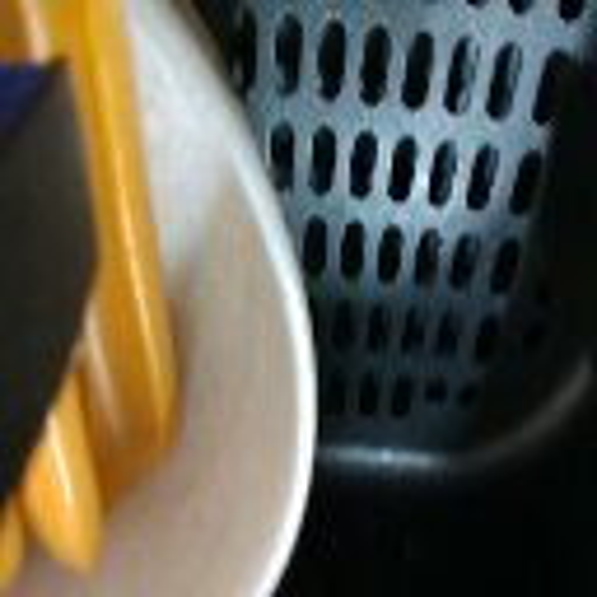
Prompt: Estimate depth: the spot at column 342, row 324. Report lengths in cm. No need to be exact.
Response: approximately 26 centimeters

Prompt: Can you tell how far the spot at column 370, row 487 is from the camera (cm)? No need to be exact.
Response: approximately 28 centimeters

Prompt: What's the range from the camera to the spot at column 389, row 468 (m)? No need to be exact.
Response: approximately 0.28 meters

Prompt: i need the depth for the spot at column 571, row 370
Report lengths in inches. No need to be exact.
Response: approximately 10 inches

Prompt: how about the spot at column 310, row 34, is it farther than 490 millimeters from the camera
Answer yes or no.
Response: no

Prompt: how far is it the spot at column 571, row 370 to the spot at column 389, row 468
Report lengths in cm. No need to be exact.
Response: approximately 9 centimeters

